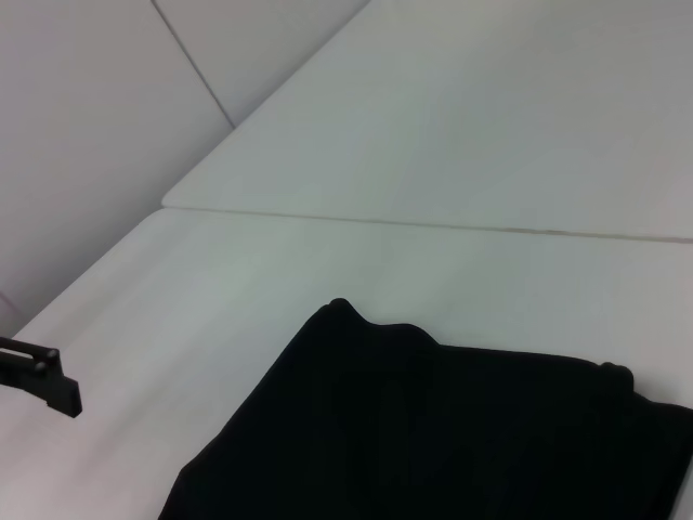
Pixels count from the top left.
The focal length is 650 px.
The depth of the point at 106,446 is 52.6 centimetres.
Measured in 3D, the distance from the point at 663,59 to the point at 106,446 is 56.6 centimetres.
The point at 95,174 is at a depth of 86.8 centimetres.
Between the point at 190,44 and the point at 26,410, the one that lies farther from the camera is the point at 190,44.
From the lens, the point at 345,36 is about 104.5 centimetres away.
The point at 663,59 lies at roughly 57.1 centimetres from the camera.
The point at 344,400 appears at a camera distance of 43.0 centimetres.
